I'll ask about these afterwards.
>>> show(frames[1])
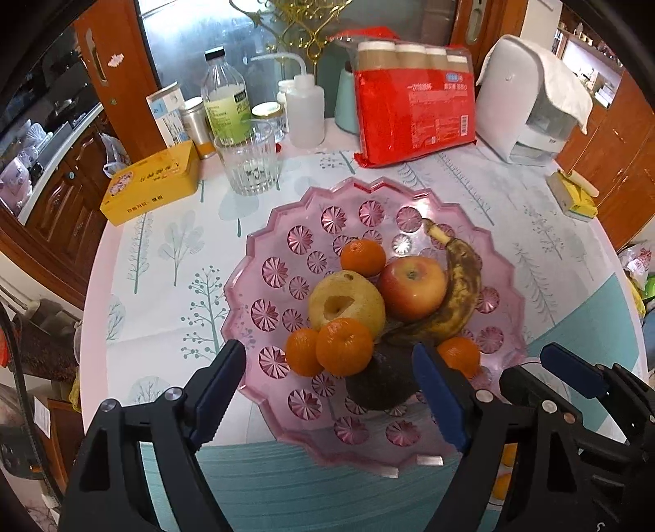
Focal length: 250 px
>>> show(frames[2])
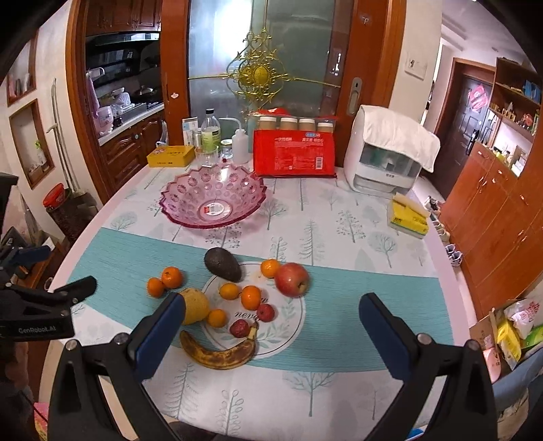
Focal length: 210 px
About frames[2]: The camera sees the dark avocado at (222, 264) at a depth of 382 mm.
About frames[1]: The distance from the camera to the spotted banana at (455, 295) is 218 mm.
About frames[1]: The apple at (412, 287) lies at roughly 214 mm from the camera.
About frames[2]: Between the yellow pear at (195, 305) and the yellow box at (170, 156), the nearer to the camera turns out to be the yellow pear.
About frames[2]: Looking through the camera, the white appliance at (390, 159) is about 561 mm away.
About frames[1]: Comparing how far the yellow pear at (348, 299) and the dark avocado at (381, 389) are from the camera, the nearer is the dark avocado.
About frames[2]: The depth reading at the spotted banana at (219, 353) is 283 mm.
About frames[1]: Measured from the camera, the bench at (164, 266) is 286 mm away.
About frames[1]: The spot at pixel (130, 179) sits 308 mm from the camera.
